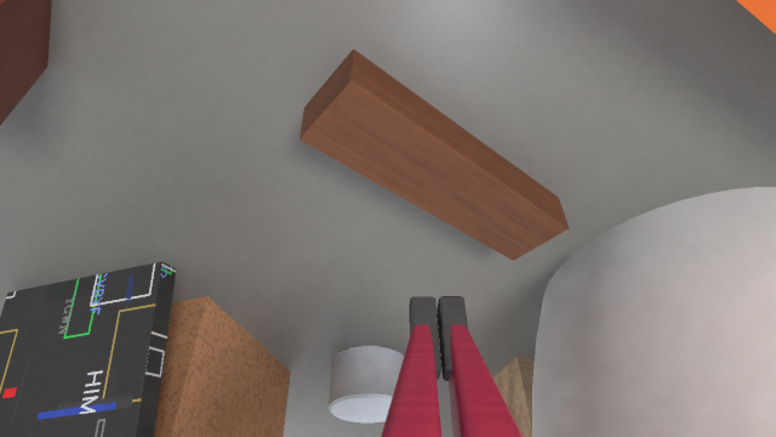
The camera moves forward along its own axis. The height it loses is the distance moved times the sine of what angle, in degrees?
41 degrees
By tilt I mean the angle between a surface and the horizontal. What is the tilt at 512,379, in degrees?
90 degrees
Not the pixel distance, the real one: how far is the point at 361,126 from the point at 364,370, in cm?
17.7 cm
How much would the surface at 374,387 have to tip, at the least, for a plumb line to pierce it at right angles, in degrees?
89 degrees
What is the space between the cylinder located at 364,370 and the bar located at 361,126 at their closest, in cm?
12.1 cm
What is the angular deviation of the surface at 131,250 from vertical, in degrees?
90 degrees
